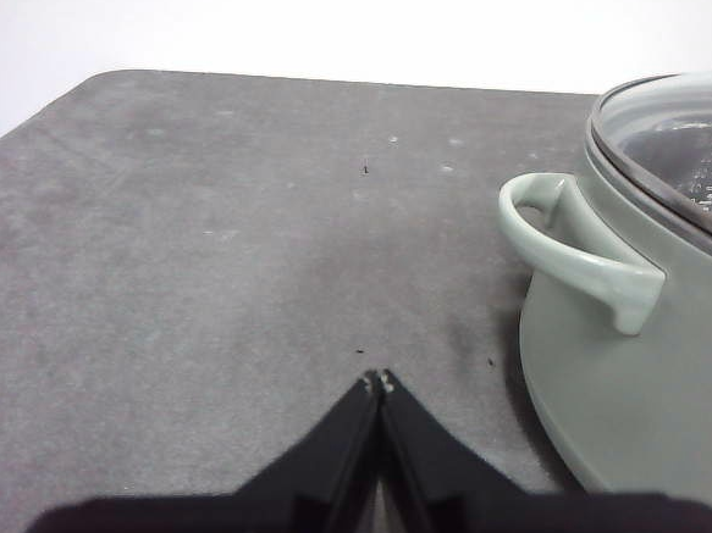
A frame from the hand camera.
Q1. From the camera's viewpoint, is the spot at (286, 161) closer in than the spot at (515, 114)?
A1. Yes.

Q2. From the camera's viewpoint, is the spot at (535, 100) closer in than the spot at (165, 206)?
A2. No.

Q3. From the camera's viewpoint, is the spot at (638, 387) closer in than the spot at (192, 157)?
A3. Yes.

Q4. What's the depth to the spot at (191, 403), in centimeters? Number only.
A4. 27.4

Q5. Estimate, in the real 3D scene, the distance from the spot at (191, 403) to the spot at (638, 387). Give it in centimeters. Number only.
A5. 19.9

